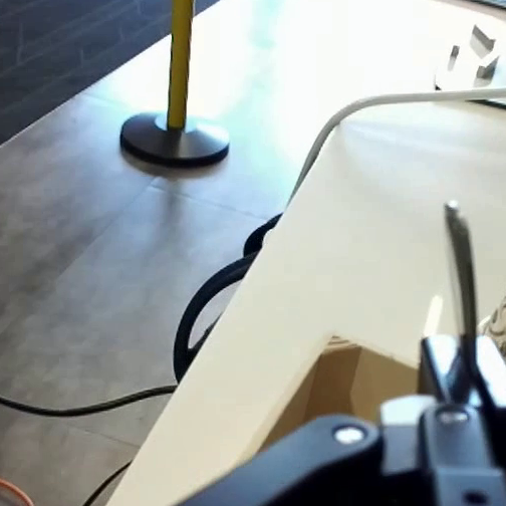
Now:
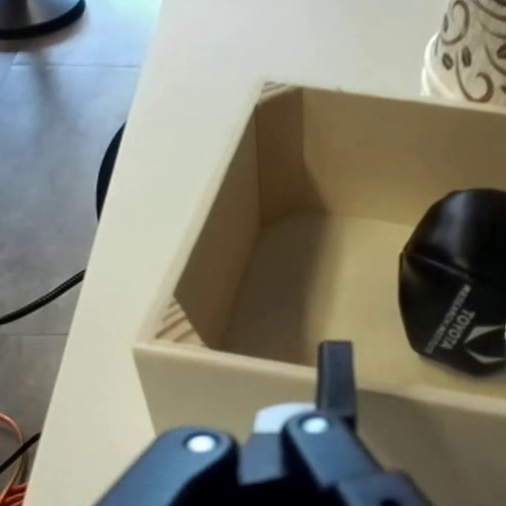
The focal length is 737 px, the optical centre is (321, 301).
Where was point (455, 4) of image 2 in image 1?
[504, 306]
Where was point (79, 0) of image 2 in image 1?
[224, 147]
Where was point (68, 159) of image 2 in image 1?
[168, 279]
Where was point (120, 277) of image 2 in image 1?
[184, 435]
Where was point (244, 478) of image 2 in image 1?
on the gripper
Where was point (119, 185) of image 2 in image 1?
[207, 356]
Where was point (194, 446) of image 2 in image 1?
on the gripper
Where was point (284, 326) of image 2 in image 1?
out of view
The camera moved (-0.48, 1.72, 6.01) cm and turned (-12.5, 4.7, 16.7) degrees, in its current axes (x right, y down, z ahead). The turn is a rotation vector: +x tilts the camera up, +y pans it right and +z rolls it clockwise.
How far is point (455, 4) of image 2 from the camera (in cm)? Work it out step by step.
Match in image 1: (504, 306)
Lens distortion: small
Corrected for the turn = (504, 306) rotated by (12.5, -4.7, -16.7) degrees = (416, 101)
Parallax in y = 101 - 4 = 97 px
Pixels from centre = 101 - 301 = -200 px
Depth = (focal length · move down - pixels from centre · move ahead) / parallax = (737 · 1.72 - (-200) · 6.01) / 97 = (1267.64 - (-1202)) / 97 = 2469.64 / 97 = 25.5 cm
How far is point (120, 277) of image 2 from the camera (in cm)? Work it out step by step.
Match in image 1: (184, 435)
Lens distortion: small
Corrected for the turn = (184, 435) rotated by (12.5, -4.7, -16.7) degrees = (146, 318)
Parallax in y = 318 - 277 = 41 px
Pixels from centre = 318 - 301 = 17 px
Depth = (focal length · move down - pixels from centre · move ahead) / parallax = (737 · 1.72 - 17 · 6.01) / 41 = (1267.64 - 102.17) / 41 = 1165.47 / 41 = 28.4 cm
